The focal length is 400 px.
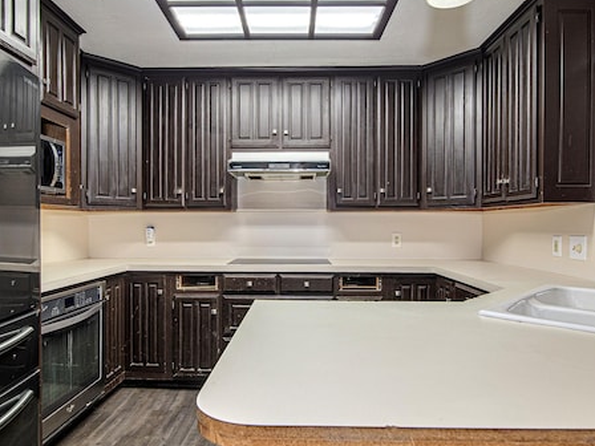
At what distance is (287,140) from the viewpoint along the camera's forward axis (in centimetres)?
329

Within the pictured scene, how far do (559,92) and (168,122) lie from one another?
272 centimetres

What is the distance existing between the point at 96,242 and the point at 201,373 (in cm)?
153

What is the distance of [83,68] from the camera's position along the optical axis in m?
2.97

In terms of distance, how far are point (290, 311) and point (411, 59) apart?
8.11ft

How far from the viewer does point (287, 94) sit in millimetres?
3303

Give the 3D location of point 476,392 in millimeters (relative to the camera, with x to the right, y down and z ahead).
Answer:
(339, 322, 765)

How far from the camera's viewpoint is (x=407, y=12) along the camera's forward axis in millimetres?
2383

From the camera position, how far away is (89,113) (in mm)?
2968

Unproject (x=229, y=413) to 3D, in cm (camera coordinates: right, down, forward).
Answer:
(-12, 33, 69)

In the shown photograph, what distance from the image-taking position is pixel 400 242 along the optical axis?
11.8 feet

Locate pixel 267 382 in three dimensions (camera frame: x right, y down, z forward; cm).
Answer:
(-6, 32, 81)

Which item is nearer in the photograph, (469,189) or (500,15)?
(500,15)

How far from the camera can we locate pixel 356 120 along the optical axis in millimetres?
3292

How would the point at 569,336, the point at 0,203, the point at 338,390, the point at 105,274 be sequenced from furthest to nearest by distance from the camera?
the point at 105,274 > the point at 0,203 > the point at 569,336 > the point at 338,390

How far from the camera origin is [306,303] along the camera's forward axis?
63.0 inches

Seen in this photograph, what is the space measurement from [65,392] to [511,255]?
3145 mm

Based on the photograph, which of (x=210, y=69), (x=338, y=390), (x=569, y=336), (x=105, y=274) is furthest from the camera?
(x=210, y=69)

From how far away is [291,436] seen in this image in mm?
663

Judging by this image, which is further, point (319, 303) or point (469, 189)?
point (469, 189)

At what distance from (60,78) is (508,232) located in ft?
11.0

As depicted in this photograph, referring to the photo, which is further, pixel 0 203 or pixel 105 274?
pixel 105 274

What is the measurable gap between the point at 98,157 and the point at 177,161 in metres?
0.58
